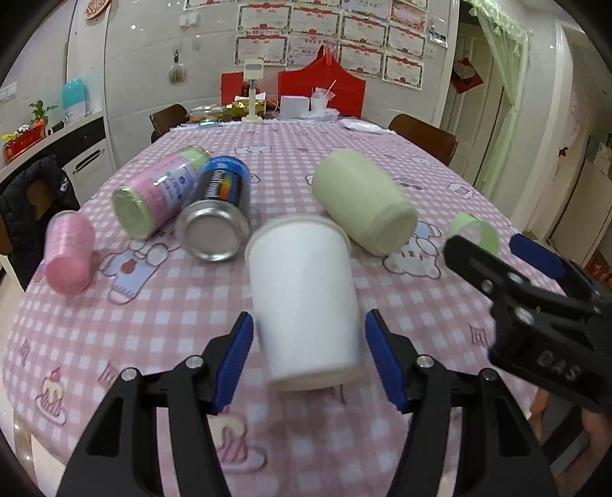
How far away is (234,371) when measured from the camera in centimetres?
7.8

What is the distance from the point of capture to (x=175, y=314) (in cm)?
16.0

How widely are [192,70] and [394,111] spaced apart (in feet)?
3.887

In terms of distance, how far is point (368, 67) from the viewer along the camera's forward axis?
976 mm

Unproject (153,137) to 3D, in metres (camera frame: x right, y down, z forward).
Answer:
(-0.569, -0.436, 0.656)

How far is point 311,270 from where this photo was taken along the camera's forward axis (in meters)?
0.109

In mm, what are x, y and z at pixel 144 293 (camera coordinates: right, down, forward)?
(-143, 33, 169)

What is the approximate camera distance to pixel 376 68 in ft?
3.223

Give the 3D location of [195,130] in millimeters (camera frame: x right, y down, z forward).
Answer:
(-353, -395, 605)

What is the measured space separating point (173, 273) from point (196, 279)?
0.088 feet

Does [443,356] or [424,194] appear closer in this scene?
[443,356]

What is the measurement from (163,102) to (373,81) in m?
1.187

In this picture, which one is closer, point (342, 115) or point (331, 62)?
point (331, 62)

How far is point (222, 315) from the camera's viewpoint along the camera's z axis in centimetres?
16.7

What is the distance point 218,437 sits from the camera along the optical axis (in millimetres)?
100

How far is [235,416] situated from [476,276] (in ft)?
0.491

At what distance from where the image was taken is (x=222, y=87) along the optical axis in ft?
2.803

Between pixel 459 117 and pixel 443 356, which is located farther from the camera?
pixel 459 117

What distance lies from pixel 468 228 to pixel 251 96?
0.769 m

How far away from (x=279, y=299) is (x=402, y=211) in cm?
13.8

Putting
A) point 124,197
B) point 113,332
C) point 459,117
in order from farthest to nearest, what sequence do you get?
point 459,117 → point 124,197 → point 113,332

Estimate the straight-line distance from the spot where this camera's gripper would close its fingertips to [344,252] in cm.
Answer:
4.2

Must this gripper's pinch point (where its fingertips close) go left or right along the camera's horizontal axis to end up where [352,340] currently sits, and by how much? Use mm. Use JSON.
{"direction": "right", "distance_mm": 20}

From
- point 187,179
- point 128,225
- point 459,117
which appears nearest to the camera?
point 128,225

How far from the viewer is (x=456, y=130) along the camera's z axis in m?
1.715

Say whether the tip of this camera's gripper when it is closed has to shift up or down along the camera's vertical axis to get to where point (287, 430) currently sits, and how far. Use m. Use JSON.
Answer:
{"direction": "down", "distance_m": 0.068}

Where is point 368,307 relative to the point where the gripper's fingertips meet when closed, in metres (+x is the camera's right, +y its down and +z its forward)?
(0.050, 0.007, 0.055)
